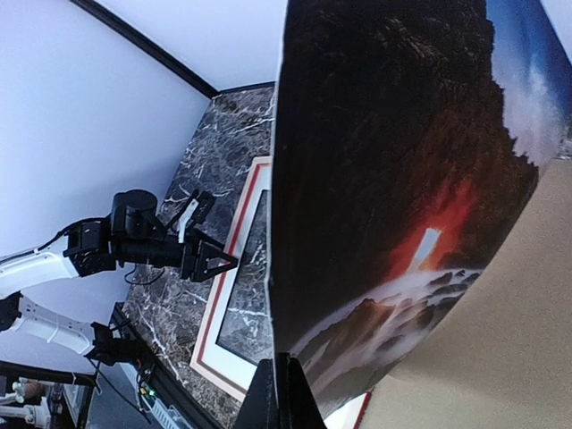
From the lens, the point at (71, 248) is about 40.4 cm away.
The camera is separated from the point at (185, 17) by 58.4 cm.
The distance between the camera and the point at (206, 313) comes out to 57.2 cm.
The distance between the lens and the point at (481, 405) is 25.2 cm.
As far as I can tell, the point at (248, 64) is 70.7 cm from the camera.
Of the point at (183, 407) and the point at (466, 339), nearest the camera position is the point at (466, 339).
